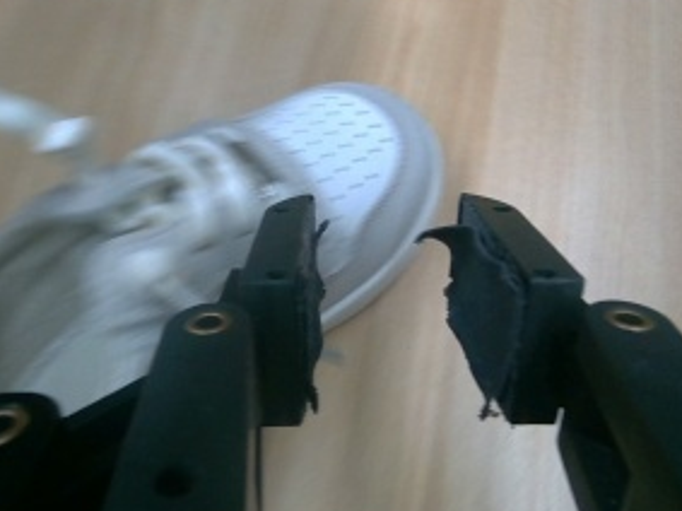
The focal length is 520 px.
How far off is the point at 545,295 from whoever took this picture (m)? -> 0.079 meters
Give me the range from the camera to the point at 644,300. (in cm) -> 16.3 centimeters
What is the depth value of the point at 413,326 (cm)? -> 16.8 centimeters
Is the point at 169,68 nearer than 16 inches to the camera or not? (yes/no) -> yes
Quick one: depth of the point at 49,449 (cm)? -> 6.0 centimeters
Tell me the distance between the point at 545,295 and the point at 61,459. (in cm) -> 6.9 centimeters
